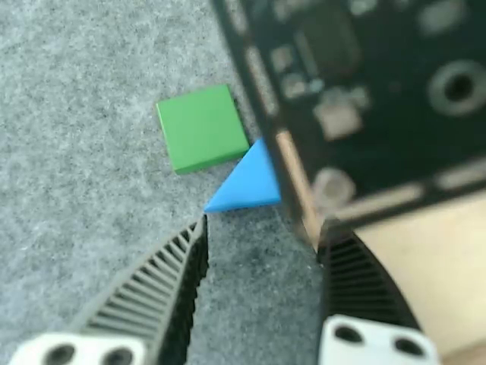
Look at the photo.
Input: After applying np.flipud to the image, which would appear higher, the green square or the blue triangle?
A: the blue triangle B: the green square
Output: A
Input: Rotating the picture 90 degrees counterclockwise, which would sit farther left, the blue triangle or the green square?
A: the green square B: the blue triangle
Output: A
